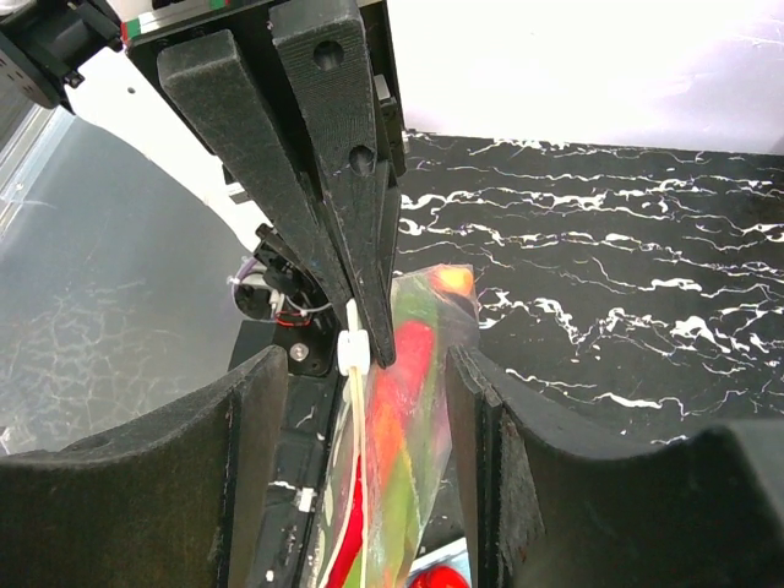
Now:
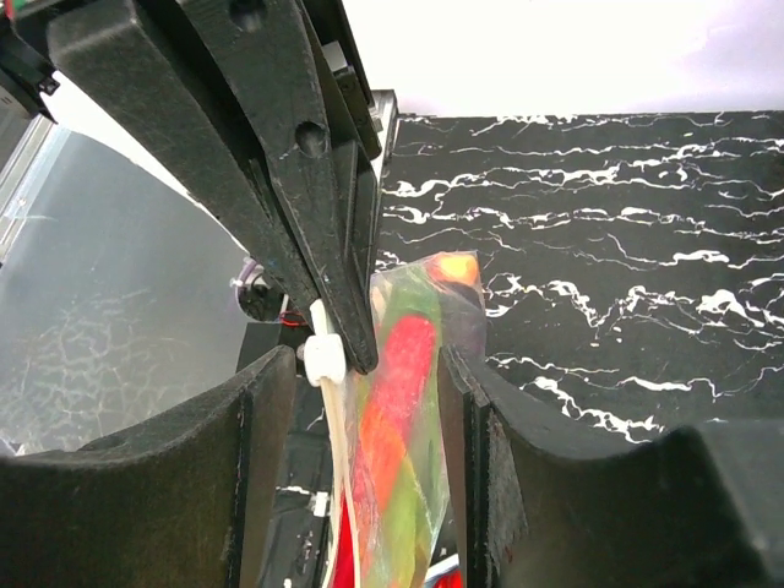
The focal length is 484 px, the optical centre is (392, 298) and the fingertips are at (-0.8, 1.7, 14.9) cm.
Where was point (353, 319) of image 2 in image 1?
[380, 318]
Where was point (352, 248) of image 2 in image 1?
[378, 255]
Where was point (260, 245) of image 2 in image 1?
[306, 248]
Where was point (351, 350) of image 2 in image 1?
[376, 345]
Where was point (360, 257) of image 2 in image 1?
[384, 264]
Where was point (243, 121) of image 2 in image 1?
[302, 140]
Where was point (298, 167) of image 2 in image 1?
[348, 183]
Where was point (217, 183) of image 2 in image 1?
[276, 191]
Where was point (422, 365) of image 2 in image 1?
[421, 368]
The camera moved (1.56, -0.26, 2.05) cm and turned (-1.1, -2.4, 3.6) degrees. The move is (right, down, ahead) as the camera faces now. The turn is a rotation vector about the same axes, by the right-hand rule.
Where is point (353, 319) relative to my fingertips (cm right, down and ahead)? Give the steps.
In image 1: (380, 318)
Lens distortion: small
Corrected for the turn = (380, 318) rotated by (1.1, 2.4, -3.6) degrees = (401, 309)
Disparity in x = 401 - 353 = 48 px
Pixels from centre = 401 - 392 = 9 px
Depth = (focal length * move right - pixels from centre * move ahead) / disparity = (484 * 1.56 - 9 * 2.05) / 48 = (755.04 - 18.45) / 48 = 736.59 / 48 = 15.3 cm
Right of the camera = (x - centre x) * depth / focal length = (353 - 392) * 15.3 / 484 = -1.2 cm
Down from the camera = (y - centre y) * depth / focal length = (319 - 298) * 15.3 / 484 = 0.7 cm
From the fingertips = (right, down, depth) - fingertips = (-1.2, 0.7, 15.3) - (-0.8, 1.7, 14.9) = (-0.4, -1.0, 0.4) cm
If I closed now, would that point be between the fingertips? maybe
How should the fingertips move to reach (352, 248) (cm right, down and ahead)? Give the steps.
In image 1: (378, 255)
Lens distortion: small
Corrected for the turn = (378, 255) rotated by (1.1, 2.4, -3.6) degrees = (395, 246)
Disparity in x = 395 - 352 = 43 px
Pixels from centre = 395 - 392 = 3 px
Depth = (focal length * move right - pixels from centre * move ahead) / disparity = (484 * 1.56 - 3 * 2.05) / 43 = (755.04 - 6.15) / 43 = 748.89 / 43 = 17.4 cm
Right of the camera = (x - centre x) * depth / focal length = (352 - 392) * 17.4 / 484 = -1.4 cm
Down from the camera = (y - centre y) * depth / focal length = (248 - 298) * 17.4 / 484 = -1.8 cm
From the fingertips = (right, down, depth) - fingertips = (-1.4, -1.8, 17.4) - (-0.8, 1.7, 14.9) = (-0.6, -3.5, 2.5) cm
If I closed now, would that point be between the fingertips? no
